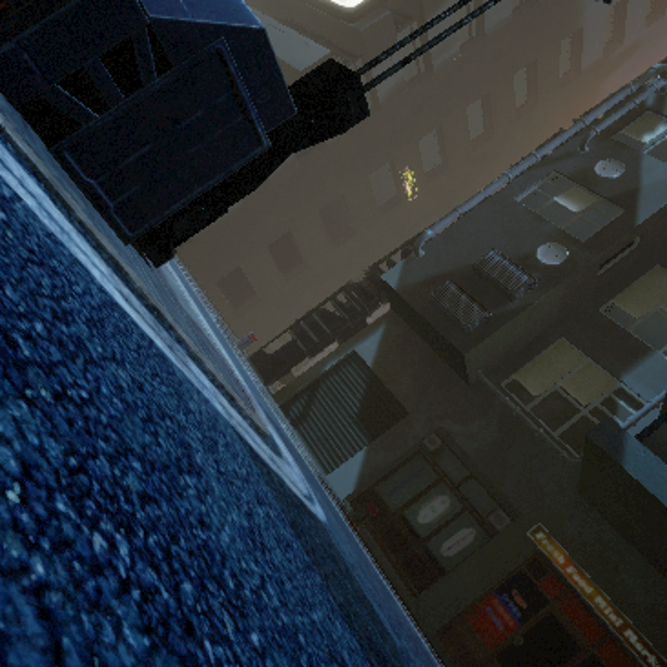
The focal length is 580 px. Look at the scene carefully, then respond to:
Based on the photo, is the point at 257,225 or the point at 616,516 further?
the point at 257,225

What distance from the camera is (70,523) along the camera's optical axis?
41.1 inches

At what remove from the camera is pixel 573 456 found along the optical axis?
1344 centimetres

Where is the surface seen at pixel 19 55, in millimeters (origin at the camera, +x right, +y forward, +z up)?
(-2157, 3522, 1903)

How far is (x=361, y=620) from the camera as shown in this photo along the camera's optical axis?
164 inches

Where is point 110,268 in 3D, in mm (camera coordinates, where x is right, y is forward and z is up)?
(-1440, 3563, 420)

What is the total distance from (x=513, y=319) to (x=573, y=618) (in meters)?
5.65

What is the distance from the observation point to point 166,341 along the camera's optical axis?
12.1 feet

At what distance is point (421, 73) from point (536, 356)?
16.6 meters

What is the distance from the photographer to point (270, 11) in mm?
26987

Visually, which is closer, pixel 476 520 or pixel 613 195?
pixel 476 520

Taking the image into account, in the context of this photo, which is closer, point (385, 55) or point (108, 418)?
point (108, 418)

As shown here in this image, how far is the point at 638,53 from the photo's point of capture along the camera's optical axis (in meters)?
33.5

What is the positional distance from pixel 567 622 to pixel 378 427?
5.05m

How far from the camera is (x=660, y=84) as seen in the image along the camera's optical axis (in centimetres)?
1549

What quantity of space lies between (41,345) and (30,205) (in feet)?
3.91

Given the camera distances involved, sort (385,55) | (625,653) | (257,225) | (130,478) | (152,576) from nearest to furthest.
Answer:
(152,576) < (130,478) < (385,55) < (625,653) < (257,225)

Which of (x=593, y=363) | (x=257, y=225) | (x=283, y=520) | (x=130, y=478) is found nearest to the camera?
(x=130, y=478)

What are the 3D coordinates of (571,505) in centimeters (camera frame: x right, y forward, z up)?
(457, 1300, -326)

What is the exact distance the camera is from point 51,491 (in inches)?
41.1

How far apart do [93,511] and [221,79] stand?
13.7 feet

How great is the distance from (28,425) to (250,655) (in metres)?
0.86

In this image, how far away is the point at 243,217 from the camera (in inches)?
984
